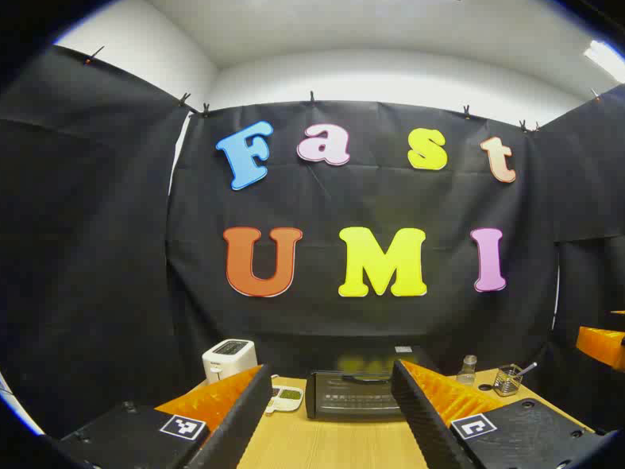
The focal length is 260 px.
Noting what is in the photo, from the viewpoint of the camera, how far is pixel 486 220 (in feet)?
3.13

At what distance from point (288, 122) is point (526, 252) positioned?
1.36m

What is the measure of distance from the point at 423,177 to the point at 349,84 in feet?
2.52

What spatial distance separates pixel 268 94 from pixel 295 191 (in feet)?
2.44

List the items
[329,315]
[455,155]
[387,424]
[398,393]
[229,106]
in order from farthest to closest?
[229,106] → [455,155] → [329,315] → [387,424] → [398,393]

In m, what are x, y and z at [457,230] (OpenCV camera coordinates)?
(0.624, -0.034, 0.977)

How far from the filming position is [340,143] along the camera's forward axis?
44.50 inches

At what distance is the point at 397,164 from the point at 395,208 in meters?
0.25

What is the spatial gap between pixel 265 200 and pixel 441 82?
4.514 feet

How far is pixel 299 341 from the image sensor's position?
0.92m

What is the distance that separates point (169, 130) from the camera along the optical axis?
0.98 metres

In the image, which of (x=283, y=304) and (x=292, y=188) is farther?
(x=292, y=188)

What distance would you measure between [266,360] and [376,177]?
3.285 feet

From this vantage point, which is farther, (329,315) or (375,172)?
(375,172)

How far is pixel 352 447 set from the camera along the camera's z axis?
1.287 ft

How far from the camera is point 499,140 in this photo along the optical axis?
102.4 cm

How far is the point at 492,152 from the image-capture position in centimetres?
101.9

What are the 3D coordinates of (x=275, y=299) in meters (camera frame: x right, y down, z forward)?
(-0.151, 0.293, 0.984)

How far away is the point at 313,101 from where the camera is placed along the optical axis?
1182 mm

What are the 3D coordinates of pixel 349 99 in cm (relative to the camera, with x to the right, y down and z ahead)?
(18.0, -83.4, 118.8)

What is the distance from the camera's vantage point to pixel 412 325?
0.90 metres

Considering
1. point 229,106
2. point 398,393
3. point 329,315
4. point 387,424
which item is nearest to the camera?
point 398,393

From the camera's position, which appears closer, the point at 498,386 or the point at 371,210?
the point at 498,386
